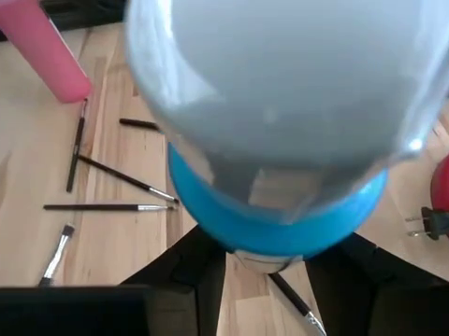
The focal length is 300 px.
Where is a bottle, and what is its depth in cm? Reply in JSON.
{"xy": [20, 18], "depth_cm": 30.7}
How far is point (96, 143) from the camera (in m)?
0.365
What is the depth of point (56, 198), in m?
0.328
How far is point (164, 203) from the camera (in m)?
0.312
